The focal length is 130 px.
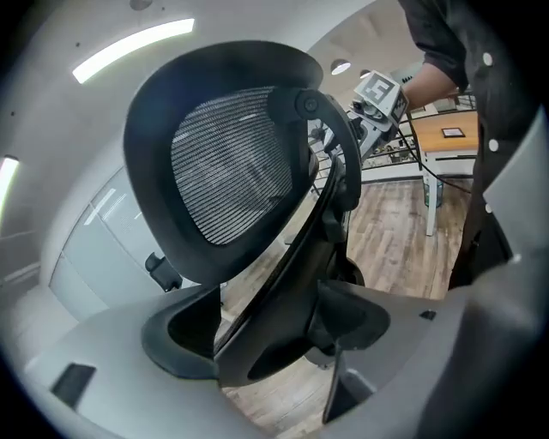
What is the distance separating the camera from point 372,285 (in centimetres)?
73.5

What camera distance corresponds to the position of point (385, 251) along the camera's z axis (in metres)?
0.847

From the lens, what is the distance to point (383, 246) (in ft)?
2.917
